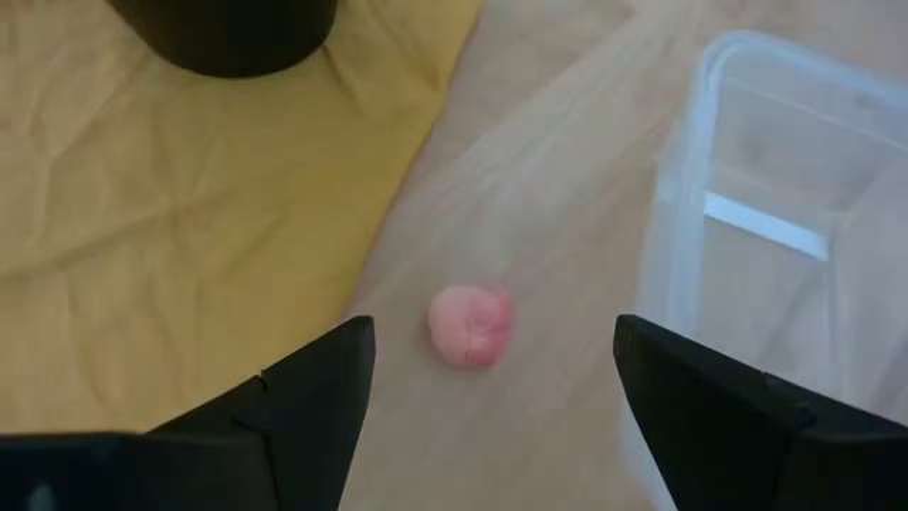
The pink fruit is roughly 2.8 centimeters across.
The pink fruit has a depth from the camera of 15.3 centimeters.
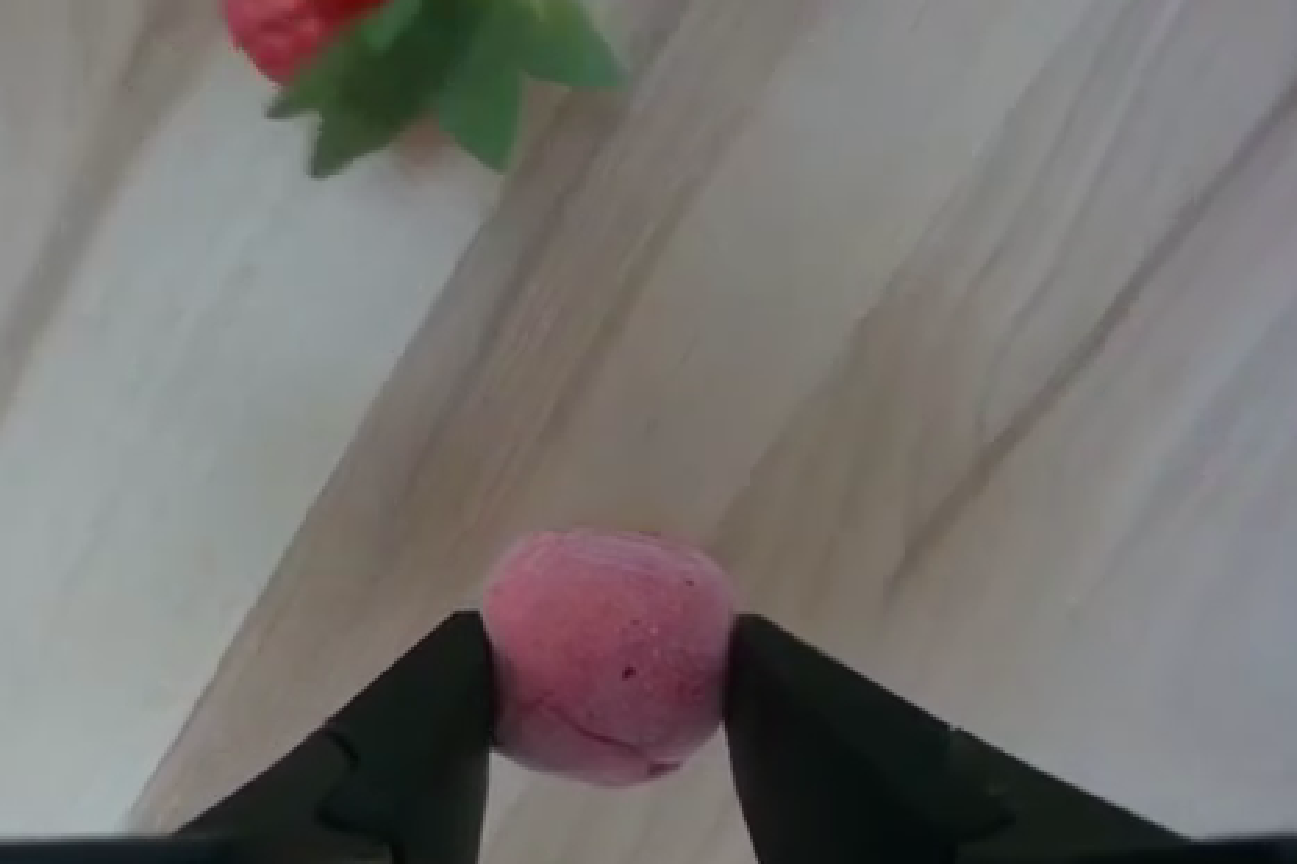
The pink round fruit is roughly 2.6 centimeters across.
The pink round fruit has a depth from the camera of 9.8 centimeters.
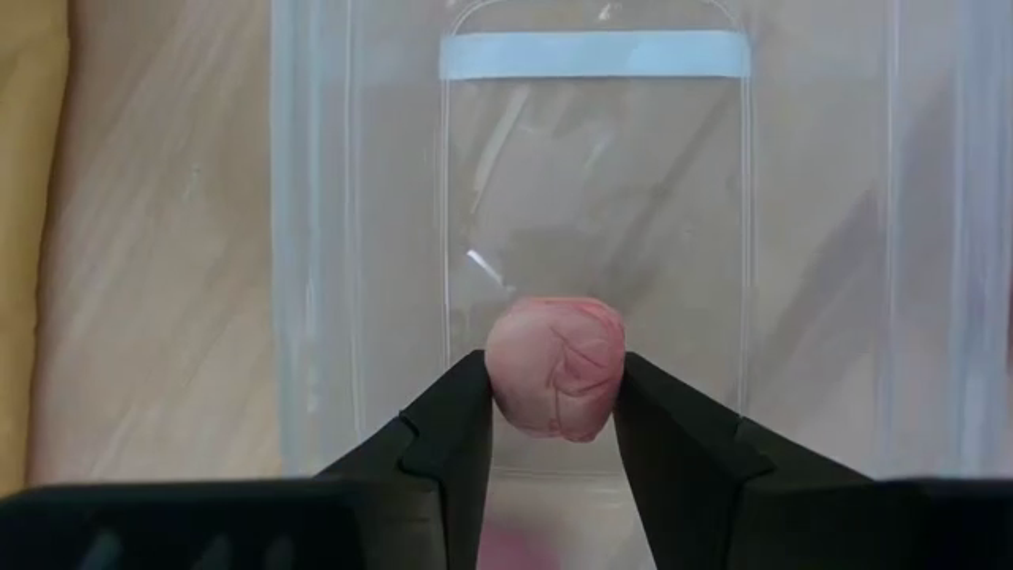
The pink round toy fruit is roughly 2.5 centimeters across.
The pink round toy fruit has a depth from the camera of 9.2 centimeters.
